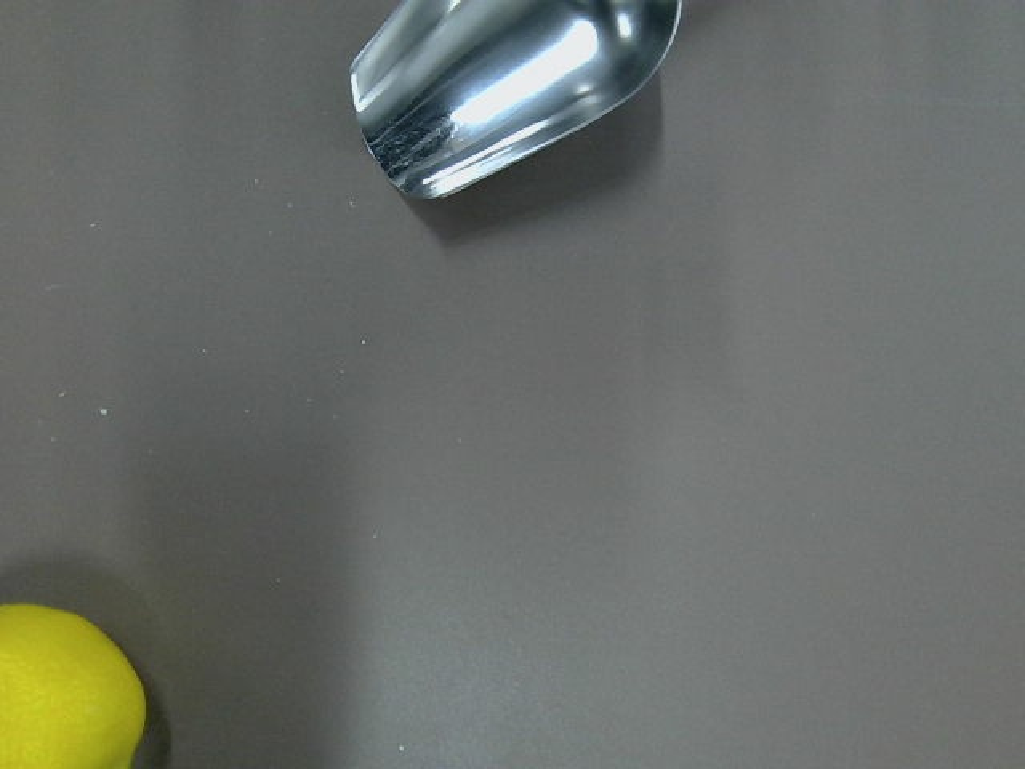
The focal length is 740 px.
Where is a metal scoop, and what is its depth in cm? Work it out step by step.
Location: (513, 90)
Endpoints: (353, 99), (625, 99)
Apparent size = 625 - 353 = 272 px
Real size ≈ 11.7 cm
Depth = focal length * real size / apparent size = 740 * 11.7 / 272 = 31.8 cm
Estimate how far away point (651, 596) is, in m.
0.34
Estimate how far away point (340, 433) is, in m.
0.33
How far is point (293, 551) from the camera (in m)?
0.33
